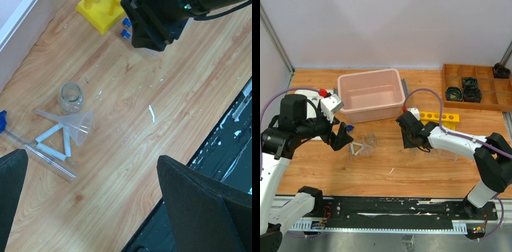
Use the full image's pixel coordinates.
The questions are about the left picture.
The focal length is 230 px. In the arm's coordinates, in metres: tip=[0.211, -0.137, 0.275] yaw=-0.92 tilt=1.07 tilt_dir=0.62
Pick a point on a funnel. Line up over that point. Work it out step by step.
Funnel: at (78, 126)
Where the gripper would land: (83, 166)
Error right in the image ≈ -0.010 m
Error up in the image ≈ 0.066 m
Image right, in the arm's axes = (cos(yaw), sin(yaw)) = (cos(-0.92), sin(-0.92)) = (0.606, -0.796)
Image up, in the arm's axes = (-sin(yaw), cos(yaw)) = (0.796, 0.606)
Move = error right × image right + error up × image up = -0.010 × (0.606, -0.796) + 0.066 × (0.796, 0.606) = (0.046, 0.048) m
Target = tip + move = (0.211, -0.137) + (0.046, 0.048) = (0.257, -0.089) m
Length of the move = √(0.046² + 0.048²) = 0.066 m
Already lined up (within 0.02 m)? 0.066 ≥ 0.02, so no
